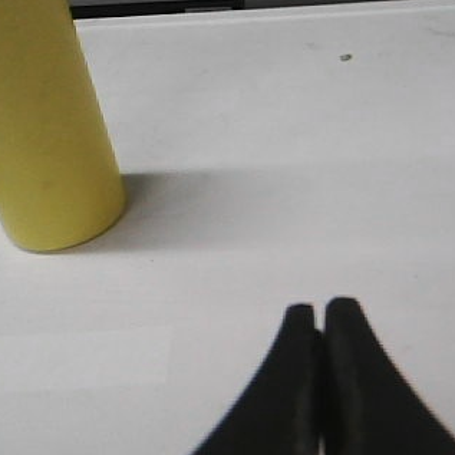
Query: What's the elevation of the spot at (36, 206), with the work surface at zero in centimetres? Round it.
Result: 3 cm
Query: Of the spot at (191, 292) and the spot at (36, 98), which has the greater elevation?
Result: the spot at (36, 98)
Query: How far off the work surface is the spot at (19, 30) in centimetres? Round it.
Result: 12 cm
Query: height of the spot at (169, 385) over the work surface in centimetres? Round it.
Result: 0 cm
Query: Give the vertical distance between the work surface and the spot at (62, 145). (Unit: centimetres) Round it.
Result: 6 cm
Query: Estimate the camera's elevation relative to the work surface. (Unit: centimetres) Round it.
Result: 24 cm
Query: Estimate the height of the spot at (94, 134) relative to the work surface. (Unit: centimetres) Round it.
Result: 5 cm
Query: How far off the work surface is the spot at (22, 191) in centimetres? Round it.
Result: 4 cm
